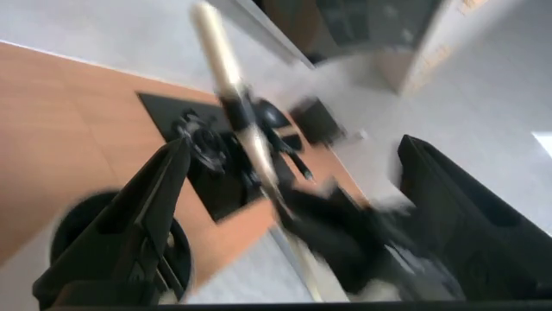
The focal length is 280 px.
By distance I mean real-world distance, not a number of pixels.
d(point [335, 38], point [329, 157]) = 42.5 inches
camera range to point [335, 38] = 38.2 inches
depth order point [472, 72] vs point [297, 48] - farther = point [472, 72]
